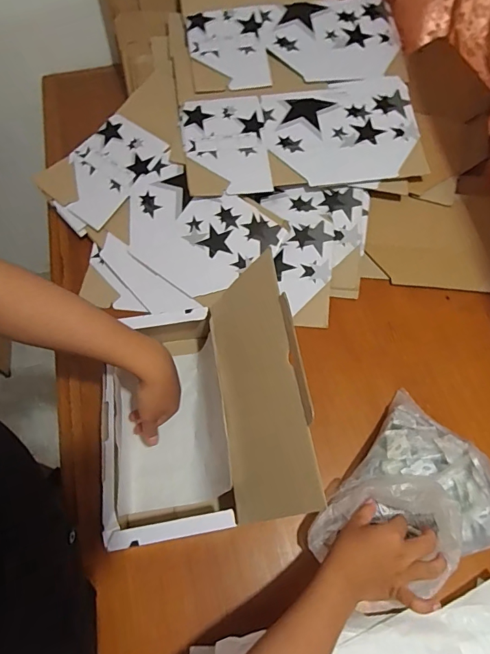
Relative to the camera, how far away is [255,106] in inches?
29.33

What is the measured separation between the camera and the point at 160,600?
0.505 metres

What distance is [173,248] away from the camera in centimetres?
69.9

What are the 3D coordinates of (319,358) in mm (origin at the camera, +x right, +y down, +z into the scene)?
(120, 51, 652)

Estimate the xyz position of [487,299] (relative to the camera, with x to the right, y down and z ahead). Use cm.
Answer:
(41.1, -4.6, 68.7)

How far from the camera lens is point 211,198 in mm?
700

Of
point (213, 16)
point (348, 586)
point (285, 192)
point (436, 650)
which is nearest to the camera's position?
point (348, 586)

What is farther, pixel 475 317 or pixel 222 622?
pixel 475 317

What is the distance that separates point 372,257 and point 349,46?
1.442ft

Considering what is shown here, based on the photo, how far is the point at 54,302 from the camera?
1.315 feet

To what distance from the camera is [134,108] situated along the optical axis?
2.624ft

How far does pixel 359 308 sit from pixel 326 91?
0.421 metres

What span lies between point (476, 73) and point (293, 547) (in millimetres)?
957

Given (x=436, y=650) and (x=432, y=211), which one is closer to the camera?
(x=436, y=650)

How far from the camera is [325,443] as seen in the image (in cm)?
59.7

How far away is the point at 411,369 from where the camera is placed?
640 mm

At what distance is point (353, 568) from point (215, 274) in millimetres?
453

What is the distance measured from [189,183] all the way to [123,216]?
13.3 centimetres

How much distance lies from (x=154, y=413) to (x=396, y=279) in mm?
469

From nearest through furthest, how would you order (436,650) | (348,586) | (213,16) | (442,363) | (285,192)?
(348,586), (436,650), (442,363), (285,192), (213,16)

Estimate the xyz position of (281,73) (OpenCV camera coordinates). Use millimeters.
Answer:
(70, -485, 776)

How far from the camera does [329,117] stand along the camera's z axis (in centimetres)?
74.8

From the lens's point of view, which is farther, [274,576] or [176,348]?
[176,348]
